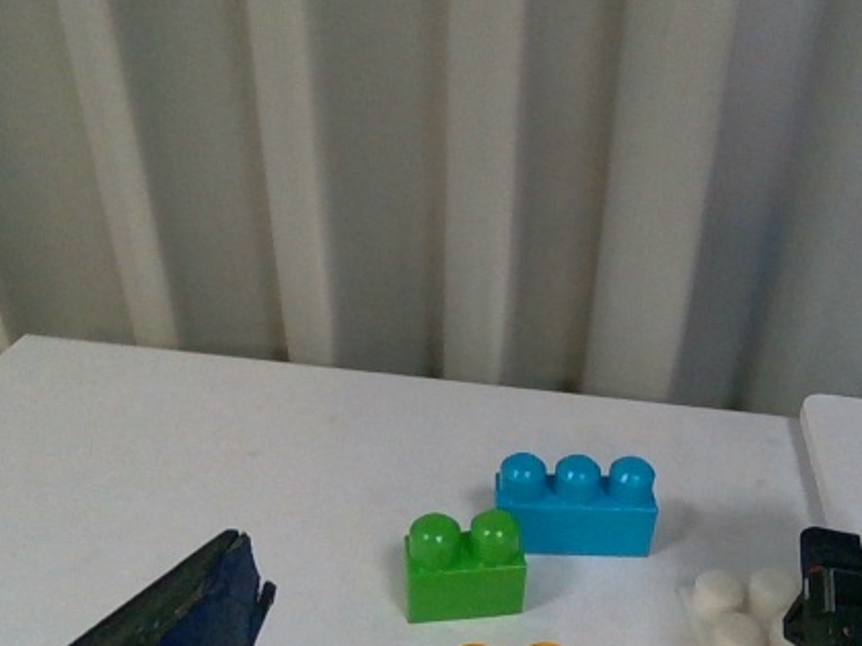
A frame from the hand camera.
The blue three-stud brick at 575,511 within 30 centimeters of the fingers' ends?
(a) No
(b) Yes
(a) No
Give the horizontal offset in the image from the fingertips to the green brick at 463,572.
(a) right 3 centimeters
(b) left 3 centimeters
(b) left 3 centimeters
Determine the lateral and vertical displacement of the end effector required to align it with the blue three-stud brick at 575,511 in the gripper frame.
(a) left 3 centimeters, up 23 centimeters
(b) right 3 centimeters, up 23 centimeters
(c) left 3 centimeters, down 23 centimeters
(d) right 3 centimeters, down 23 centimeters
(d) right 3 centimeters, down 23 centimeters
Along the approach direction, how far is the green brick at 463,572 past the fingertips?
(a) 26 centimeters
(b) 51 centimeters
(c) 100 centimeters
(a) 26 centimeters
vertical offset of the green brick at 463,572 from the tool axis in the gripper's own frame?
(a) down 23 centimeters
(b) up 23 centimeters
(a) down 23 centimeters
